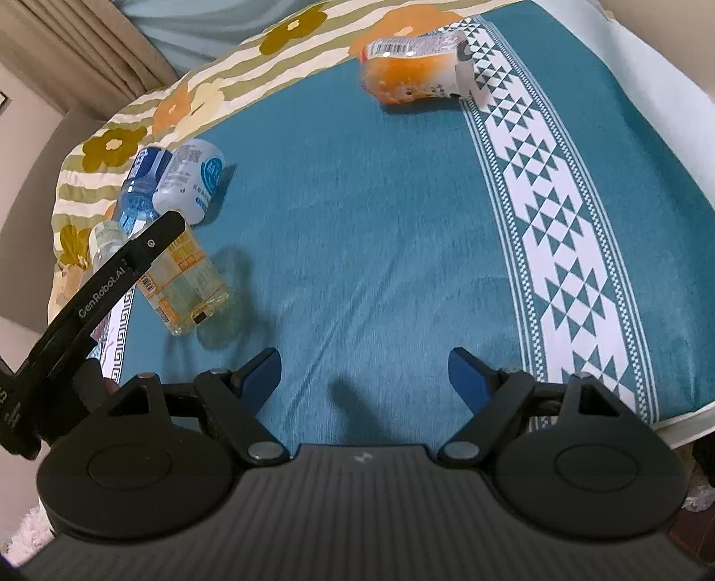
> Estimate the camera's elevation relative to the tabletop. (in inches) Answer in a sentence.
The camera is at 7.0 in.
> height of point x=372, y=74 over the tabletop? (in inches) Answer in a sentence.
It's 1.8 in up.
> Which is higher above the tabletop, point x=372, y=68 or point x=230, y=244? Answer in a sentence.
Point x=372, y=68 is higher.
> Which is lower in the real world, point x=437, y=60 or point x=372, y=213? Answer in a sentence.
Point x=372, y=213 is lower.
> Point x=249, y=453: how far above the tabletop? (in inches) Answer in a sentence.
It's 5.0 in up.
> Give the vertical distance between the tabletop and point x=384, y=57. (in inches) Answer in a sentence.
Its height is 2.1 in.
